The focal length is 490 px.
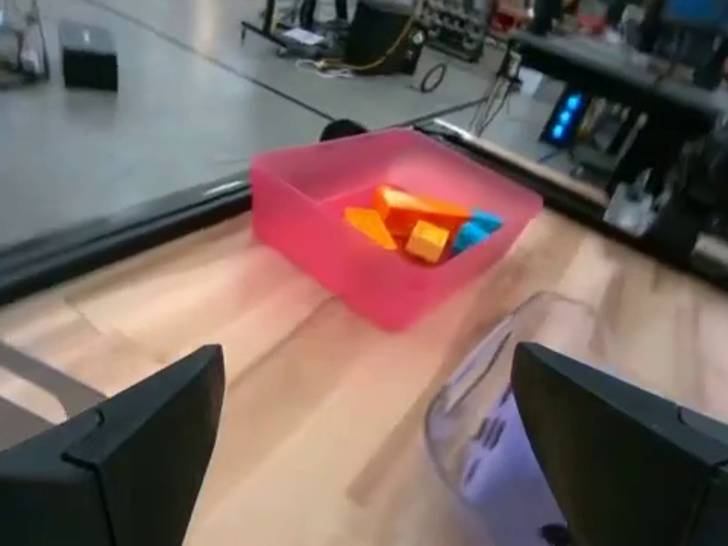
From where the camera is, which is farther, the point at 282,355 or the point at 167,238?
the point at 167,238

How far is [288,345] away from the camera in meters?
0.34

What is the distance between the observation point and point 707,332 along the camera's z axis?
1.778ft

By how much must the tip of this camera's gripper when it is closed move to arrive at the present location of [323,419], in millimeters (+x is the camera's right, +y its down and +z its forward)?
(-27, 70, 192)

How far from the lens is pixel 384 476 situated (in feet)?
0.93

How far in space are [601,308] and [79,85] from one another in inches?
114.91

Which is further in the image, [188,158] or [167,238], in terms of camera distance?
[188,158]

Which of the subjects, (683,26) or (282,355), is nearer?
(282,355)

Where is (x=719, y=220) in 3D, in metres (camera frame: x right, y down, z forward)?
(0.425, -0.063, 0.618)

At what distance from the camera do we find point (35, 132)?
202.9 cm

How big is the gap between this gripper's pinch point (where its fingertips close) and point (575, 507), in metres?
0.05

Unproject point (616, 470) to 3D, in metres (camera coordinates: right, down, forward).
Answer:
(0.038, 0.030, 0.076)

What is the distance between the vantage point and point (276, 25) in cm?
447.9

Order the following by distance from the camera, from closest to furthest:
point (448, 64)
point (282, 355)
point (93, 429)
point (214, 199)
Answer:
1. point (93, 429)
2. point (282, 355)
3. point (214, 199)
4. point (448, 64)

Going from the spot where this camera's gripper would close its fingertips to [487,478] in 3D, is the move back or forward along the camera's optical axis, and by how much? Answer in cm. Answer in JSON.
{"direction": "forward", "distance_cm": 14.0}

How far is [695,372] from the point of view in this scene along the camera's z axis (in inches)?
18.67

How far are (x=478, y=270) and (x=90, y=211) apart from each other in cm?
167.9

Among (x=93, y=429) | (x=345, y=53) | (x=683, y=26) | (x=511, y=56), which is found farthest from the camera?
(x=345, y=53)

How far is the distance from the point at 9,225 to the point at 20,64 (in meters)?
1.41

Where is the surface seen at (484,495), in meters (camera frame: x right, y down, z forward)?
(0.061, 0.113, 0.252)

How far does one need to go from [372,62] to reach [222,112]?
2.07 meters

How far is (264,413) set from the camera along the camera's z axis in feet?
0.96

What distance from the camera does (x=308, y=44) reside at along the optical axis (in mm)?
4294

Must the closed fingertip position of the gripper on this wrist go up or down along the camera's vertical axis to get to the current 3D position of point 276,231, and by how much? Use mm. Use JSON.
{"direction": "up", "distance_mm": 56}

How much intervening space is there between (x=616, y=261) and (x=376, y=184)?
311mm

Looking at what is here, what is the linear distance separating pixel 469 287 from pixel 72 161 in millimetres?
2008

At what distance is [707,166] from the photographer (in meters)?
0.59
